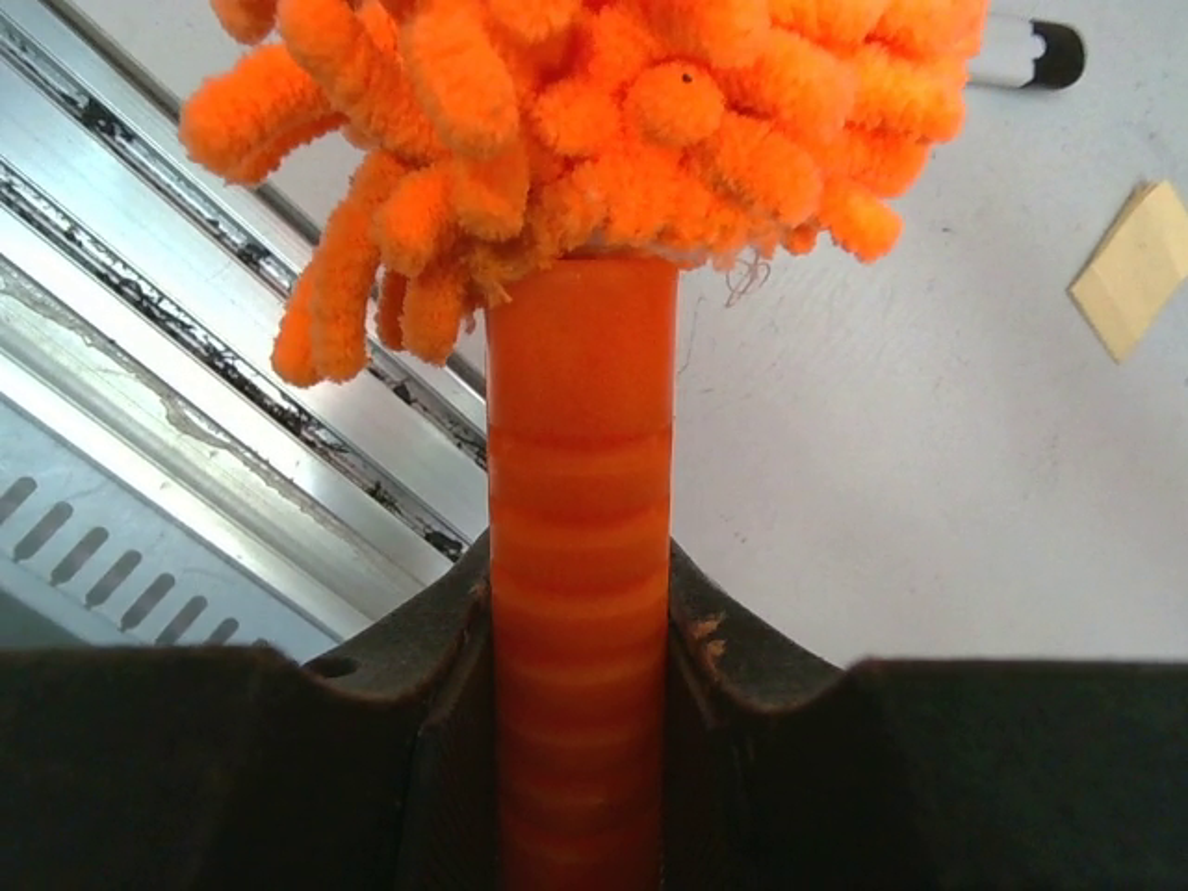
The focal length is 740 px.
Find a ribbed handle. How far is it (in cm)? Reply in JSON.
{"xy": [583, 338], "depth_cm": 8.1}
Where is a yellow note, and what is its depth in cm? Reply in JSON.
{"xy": [1136, 270], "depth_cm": 36.3}
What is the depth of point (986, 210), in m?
0.33
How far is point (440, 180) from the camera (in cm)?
7.1
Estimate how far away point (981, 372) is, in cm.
32.8
